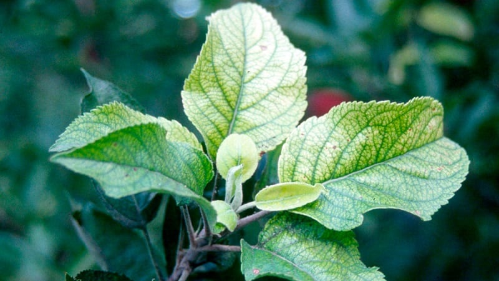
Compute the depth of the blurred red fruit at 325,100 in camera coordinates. ~74.6 centimeters
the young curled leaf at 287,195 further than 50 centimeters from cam no
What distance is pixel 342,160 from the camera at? ~28.3 centimeters
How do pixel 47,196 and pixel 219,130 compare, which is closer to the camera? pixel 219,130
